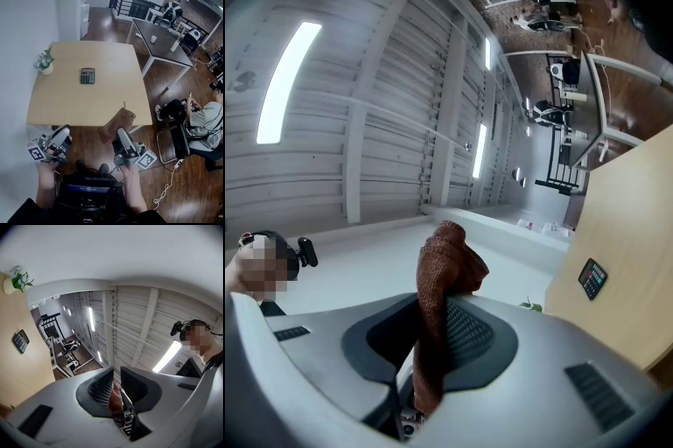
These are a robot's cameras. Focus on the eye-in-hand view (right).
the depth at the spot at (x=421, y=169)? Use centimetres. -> It's 232cm away.
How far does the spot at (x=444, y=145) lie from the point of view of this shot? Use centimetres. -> Around 222cm.
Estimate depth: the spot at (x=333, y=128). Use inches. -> Its depth is about 39in.
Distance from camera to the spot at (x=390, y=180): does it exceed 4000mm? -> no
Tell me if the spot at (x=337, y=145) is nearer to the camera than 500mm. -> no
